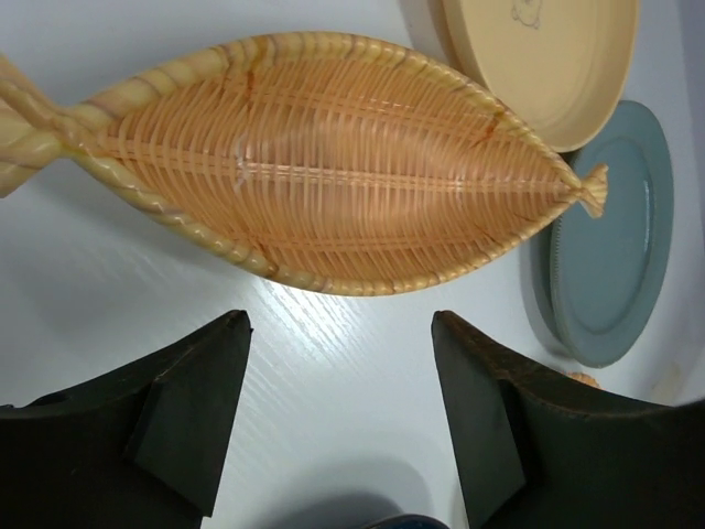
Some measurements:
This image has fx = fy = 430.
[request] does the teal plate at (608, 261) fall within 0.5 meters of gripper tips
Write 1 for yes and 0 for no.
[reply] 1
